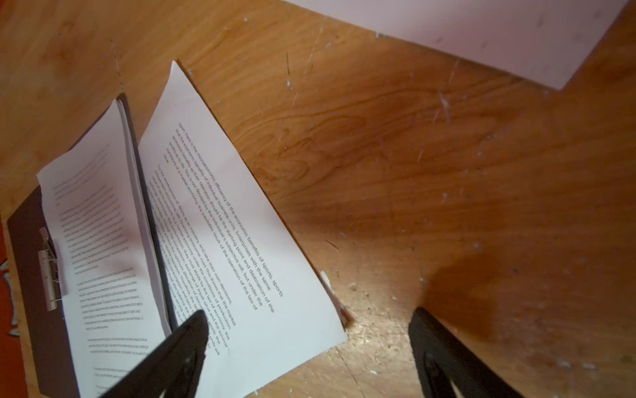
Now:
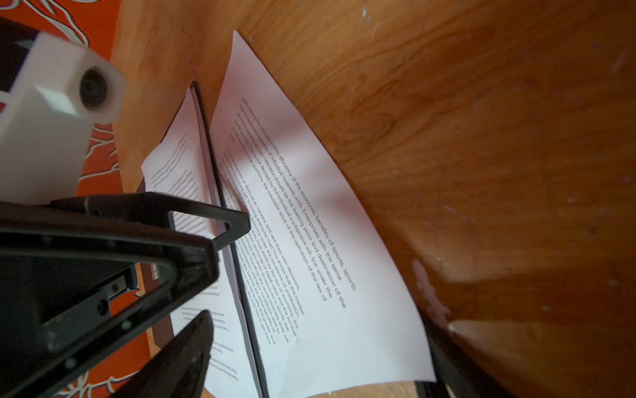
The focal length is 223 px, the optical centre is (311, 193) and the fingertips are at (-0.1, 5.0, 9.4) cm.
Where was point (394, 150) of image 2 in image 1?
[308, 189]
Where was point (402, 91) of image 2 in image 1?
[313, 147]
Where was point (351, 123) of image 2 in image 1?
[277, 163]
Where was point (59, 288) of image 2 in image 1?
out of view
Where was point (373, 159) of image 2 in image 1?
[293, 193]
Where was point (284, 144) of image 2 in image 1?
[220, 172]
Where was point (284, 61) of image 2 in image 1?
[222, 100]
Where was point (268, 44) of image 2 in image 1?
[207, 83]
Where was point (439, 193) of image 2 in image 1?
[336, 223]
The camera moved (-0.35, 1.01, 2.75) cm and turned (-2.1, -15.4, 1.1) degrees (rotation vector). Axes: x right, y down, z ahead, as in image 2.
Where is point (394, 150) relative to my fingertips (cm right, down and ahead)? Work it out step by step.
Same point in image 1: (308, 189)
Lens distortion: small, but non-square pixels can throw off triangulation
Depth by eye ≈ 9.5 cm
Right of the camera = (x − centre x) × depth / focal length = (394 − 311) × 9.5 / 223 = 3.5 cm
Down from the camera = (y − centre y) × depth / focal length = (150 − 193) × 9.5 / 223 = -1.8 cm
Offset = (right, down, depth) − fingertips = (3.5, -1.8, 9.5) − (-0.1, 5.0, 9.4) = (3.6, -6.8, 0.1) cm
Between the fingers? no
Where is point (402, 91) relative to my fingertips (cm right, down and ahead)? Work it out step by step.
Same point in image 1: (313, 147)
Lens distortion: small
With the camera's turn undone = (313, 147) rotated by (2.1, 15.4, -1.1) degrees = (374, 136)
Shift in y = 136 − 91 = 45 px
Pixels from centre = 136 − 193 = -57 px
Depth = (focal length × move down − pixels from centre × move ahead) / shift = (223 × 1.01 − (-57) × 2.75) / 45 = (225.23 − (-156.75)) / 45 = 381.98 / 45 = 8.5 cm
Right of the camera ≈ 3.5 cm
Down from the camera ≈ -3.6 cm
Offset = (right, down, depth) − fingertips = (3.5, -3.6, 8.5) − (-0.1, 5.0, 9.4) = (3.6, -8.6, -0.9) cm
Between the fingers? no
